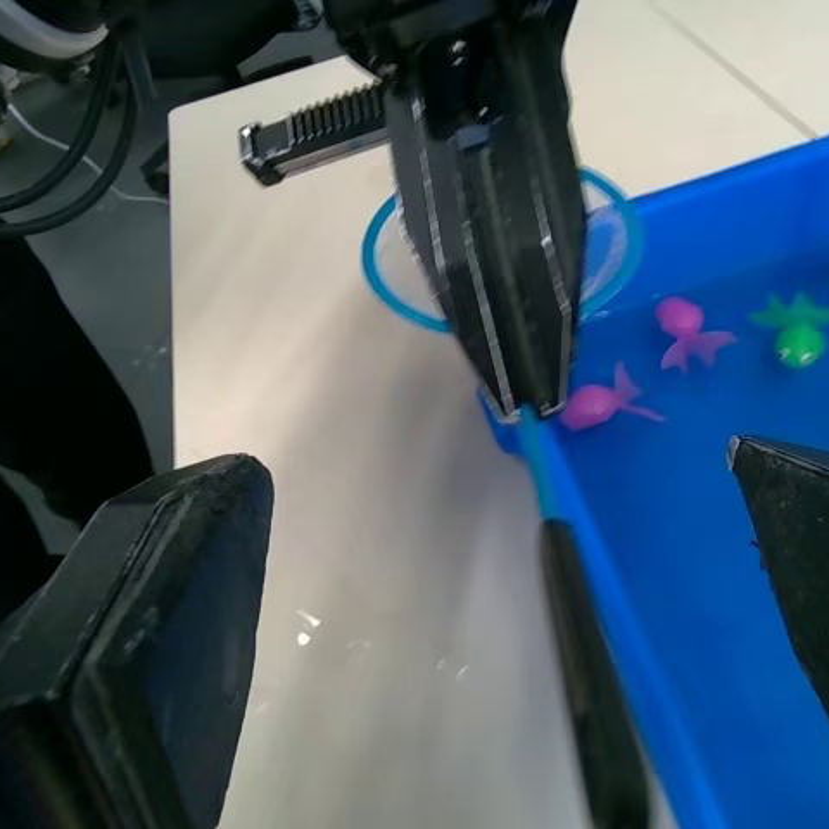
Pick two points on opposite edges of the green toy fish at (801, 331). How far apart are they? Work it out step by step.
Physical size ≈ 3.0 cm
Edges: (759, 312), (826, 343)
Apparent size = √((826 − 759)² + (343 − 312)²) = 74 px
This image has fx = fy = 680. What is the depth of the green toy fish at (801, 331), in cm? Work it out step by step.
Depth = focal length × physical size ÷ apparent size = 680 × 3.0 ÷ 74 = 27.6 cm
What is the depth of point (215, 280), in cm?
42.7
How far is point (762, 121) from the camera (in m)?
0.43
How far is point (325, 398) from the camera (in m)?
0.35
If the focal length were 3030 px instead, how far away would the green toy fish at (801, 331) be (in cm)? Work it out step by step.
Depth = focal length × physical size ÷ apparent size = 3030 × 3.0 ÷ 74 = 122.8 cm
